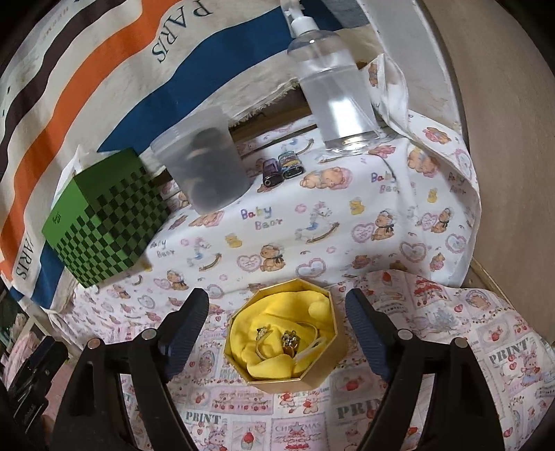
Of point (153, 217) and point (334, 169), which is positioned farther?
point (153, 217)

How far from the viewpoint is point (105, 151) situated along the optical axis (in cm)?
24.3

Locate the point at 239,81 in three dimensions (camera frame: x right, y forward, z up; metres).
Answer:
(-0.045, 0.204, 0.182)

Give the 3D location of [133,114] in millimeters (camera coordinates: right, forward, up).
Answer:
(-210, 220, 173)

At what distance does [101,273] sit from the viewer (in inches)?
8.88

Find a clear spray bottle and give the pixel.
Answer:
(333,97)

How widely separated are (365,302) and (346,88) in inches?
8.47

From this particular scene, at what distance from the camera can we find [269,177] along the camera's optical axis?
21.9 centimetres

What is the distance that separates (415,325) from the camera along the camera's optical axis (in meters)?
0.176

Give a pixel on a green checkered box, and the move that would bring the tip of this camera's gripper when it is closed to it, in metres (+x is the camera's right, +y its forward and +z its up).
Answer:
[104,221], offset (-0.200, 0.055, 0.050)

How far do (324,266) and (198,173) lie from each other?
0.177 m

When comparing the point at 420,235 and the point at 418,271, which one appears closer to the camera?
the point at 420,235

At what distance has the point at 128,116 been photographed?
21.9cm

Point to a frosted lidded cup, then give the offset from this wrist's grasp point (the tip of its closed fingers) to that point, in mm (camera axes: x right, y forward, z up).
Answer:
(205, 163), offset (-77, 76, 110)

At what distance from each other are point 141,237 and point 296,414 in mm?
273

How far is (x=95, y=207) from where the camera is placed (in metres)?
0.176

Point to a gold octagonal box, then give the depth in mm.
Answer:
(312, 378), 152 mm

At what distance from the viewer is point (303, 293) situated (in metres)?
0.231

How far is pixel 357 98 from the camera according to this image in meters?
0.188

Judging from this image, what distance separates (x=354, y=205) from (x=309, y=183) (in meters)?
0.051

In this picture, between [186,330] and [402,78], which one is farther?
[402,78]
